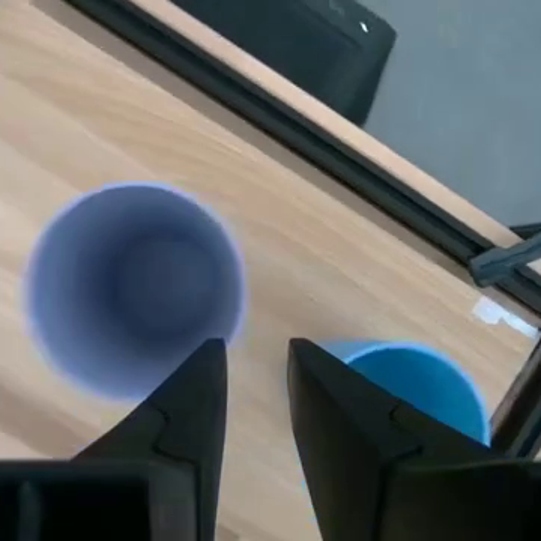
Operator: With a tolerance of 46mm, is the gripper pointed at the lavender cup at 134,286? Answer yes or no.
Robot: No.
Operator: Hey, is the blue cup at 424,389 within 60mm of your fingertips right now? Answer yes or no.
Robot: No.
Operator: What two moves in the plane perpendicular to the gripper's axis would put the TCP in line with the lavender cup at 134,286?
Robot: 60mm to the left and 54mm down.
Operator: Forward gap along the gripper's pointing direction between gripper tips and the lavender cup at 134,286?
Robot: About 173mm.
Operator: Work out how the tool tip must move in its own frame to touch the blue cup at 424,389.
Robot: 84mm to the right, 71mm down and 92mm forward.
